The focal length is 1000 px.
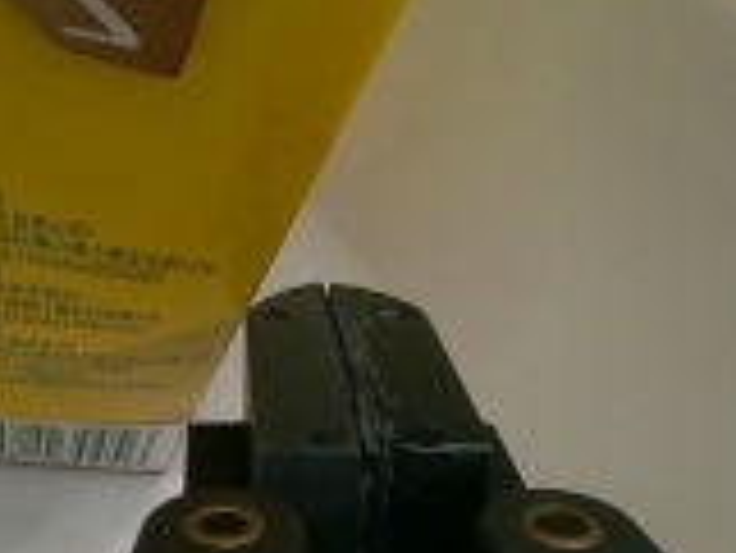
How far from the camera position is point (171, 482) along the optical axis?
0.439 feet

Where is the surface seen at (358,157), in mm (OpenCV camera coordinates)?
(-2, -17, 148)

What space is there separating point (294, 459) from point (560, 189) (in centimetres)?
5.8

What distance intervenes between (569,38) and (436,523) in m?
0.058

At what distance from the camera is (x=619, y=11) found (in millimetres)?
106

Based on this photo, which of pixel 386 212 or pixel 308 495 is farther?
pixel 386 212

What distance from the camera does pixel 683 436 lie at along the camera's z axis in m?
0.124

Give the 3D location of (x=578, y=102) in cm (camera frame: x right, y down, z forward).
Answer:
(2.2, -1.9, 11.5)

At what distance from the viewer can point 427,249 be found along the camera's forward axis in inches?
5.73

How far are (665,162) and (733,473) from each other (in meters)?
0.038

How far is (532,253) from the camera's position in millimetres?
130

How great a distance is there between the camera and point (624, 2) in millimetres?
106

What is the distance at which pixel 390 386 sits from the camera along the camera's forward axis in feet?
0.285

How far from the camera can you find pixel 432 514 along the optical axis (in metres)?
0.079

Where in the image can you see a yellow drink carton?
(61, 130)

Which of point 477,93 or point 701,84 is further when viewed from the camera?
point 477,93

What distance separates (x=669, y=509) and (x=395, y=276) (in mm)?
51
